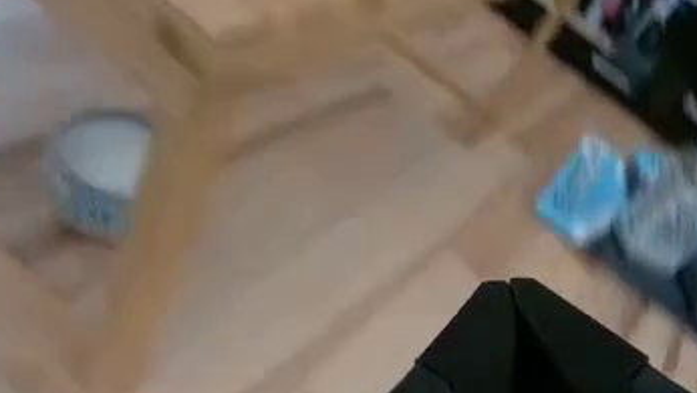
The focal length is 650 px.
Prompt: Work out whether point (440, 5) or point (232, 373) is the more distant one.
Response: Point (232, 373).

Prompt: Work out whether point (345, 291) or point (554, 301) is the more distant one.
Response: Point (345, 291).

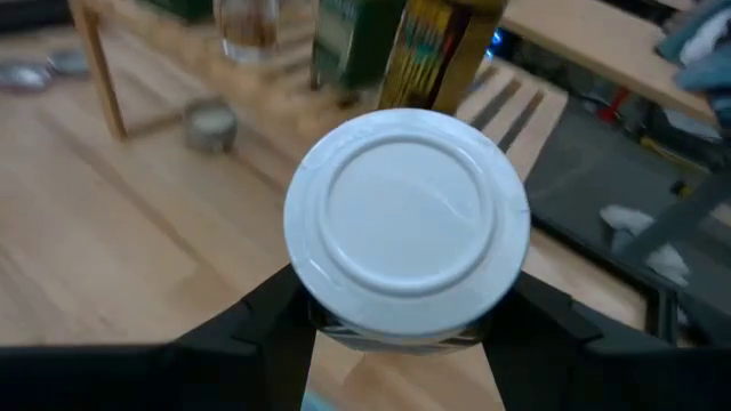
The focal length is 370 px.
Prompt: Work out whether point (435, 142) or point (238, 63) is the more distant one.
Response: Point (238, 63).

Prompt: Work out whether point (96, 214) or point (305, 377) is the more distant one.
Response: Point (96, 214).

